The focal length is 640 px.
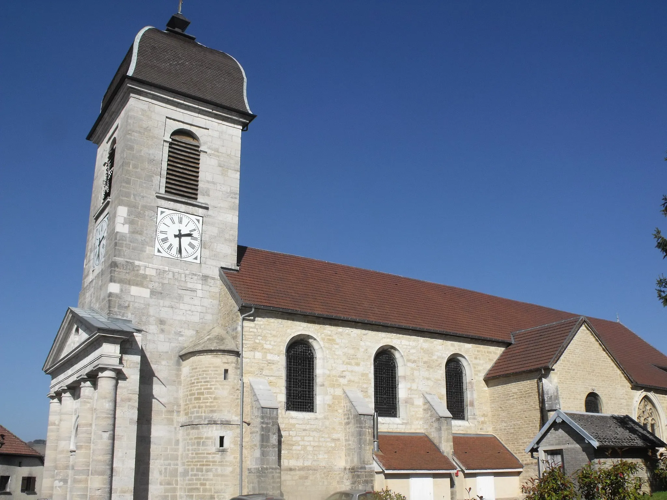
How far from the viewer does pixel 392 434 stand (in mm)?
21453

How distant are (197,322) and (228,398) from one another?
2971 mm

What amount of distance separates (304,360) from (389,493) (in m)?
5.19

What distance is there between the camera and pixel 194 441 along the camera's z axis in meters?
18.3

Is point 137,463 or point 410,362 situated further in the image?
point 410,362

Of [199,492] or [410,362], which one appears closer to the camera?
[199,492]

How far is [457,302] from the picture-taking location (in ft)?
90.4

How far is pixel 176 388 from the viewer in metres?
19.3

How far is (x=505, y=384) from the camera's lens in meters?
23.8

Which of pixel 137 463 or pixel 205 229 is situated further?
pixel 205 229

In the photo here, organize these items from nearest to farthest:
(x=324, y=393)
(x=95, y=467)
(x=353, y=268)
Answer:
(x=95, y=467) < (x=324, y=393) < (x=353, y=268)

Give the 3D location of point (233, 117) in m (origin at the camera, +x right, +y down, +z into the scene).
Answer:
(-3.67, -4.85, 23.55)

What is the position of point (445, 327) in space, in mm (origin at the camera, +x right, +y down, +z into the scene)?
(4214, 2917, 24156)

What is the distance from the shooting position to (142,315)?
1942 centimetres

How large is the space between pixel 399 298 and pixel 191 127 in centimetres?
1016

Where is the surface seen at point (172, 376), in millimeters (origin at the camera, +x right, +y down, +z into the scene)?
(-4848, 3799, 19359)

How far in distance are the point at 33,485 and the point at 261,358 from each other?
19178mm

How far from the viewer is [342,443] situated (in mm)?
20109

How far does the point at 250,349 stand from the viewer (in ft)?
63.3

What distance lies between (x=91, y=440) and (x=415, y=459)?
381 inches

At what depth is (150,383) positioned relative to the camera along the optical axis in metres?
18.9

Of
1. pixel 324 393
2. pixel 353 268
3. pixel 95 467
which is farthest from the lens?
pixel 353 268

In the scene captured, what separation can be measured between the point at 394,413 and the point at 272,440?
19.1ft
